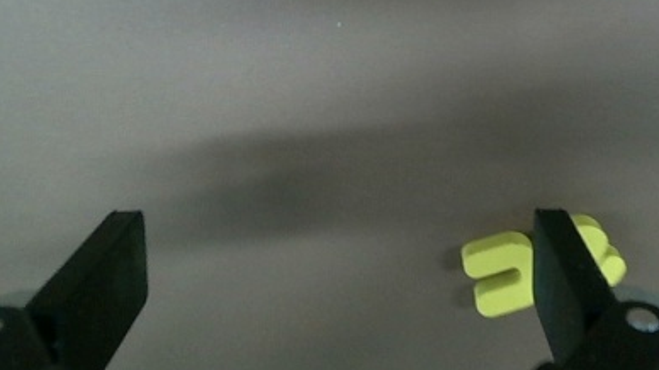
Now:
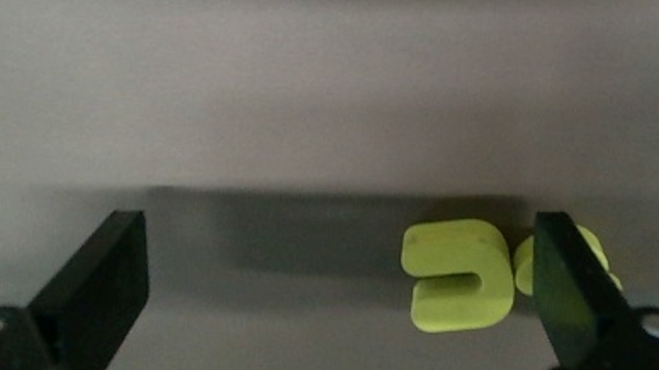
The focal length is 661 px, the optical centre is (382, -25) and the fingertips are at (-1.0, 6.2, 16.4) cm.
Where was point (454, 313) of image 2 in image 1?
[506, 299]
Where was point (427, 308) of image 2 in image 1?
[486, 299]
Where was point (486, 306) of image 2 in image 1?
[527, 290]
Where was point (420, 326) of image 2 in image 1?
[484, 314]
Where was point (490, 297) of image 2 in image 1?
[529, 283]
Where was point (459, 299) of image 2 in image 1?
[508, 289]
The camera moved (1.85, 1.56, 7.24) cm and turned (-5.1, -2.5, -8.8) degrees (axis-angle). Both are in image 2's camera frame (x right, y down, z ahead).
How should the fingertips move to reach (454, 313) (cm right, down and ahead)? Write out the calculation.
Same point in image 1: (506, 299)
Lens distortion: small
Without the rotation = (506, 299) rotated by (5.1, 2.5, 8.8) degrees = (485, 248)
Shift in y = 248 - 313 = -65 px
Pixels from centre = 248 - (-25) = 273 px
Depth = (focal length * move down - pixels from centre * move ahead) / shift = (661 * 1.56 - 273 * 7.24) / (-65) = (1031.16 - 1976.52) / (-65) = -945.36 / (-65) = 14.5 cm
Right of the camera = (x - centre x) * depth / focal length = (454 - 382) * 14.5 / 661 = 1.6 cm
Down from the camera = (y - centre y) * depth / focal length = (313 - (-25)) * 14.5 / 661 = 7.4 cm
From the fingertips = (right, down, depth) - fingertips = (1.6, 7.4, 14.5) - (-1.0, 6.2, 16.4) = (2.6, 1.2, -1.9) cm
Is that point where the fingertips would close? maybe
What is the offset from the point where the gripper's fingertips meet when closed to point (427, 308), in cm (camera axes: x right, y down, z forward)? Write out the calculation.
Same point in image 1: (486, 299)
Lens distortion: small
Without the rotation = (486, 299) rotated by (5.1, 2.5, 8.8) degrees = (466, 244)
Shift in y = 244 - 308 = -64 px
Pixels from centre = 244 - (-25) = 269 px
Depth = (focal length * move down - pixels from centre * move ahead) / shift = (661 * 1.56 - 269 * 7.24) / (-64) = (1031.16 - 1947.56) / (-64) = -916.4 / (-64) = 14.3 cm
Right of the camera = (x - centre x) * depth / focal length = (427 - 382) * 14.3 / 661 = 1.0 cm
Down from the camera = (y - centre y) * depth / focal length = (308 - (-25)) * 14.3 / 661 = 7.2 cm
From the fingertips = (right, down, depth) - fingertips = (1.0, 7.2, 14.3) - (-1.0, 6.2, 16.4) = (2.0, 1.0, -2.1) cm
Is that point where the fingertips would close? maybe
